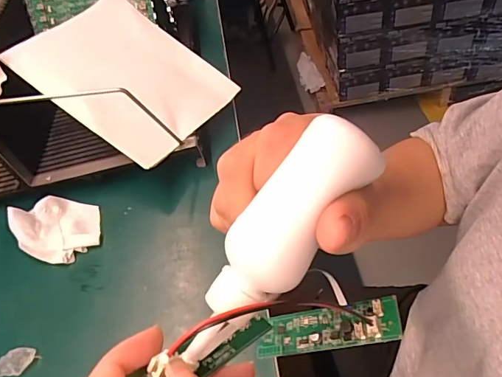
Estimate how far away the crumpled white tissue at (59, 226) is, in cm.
48.5
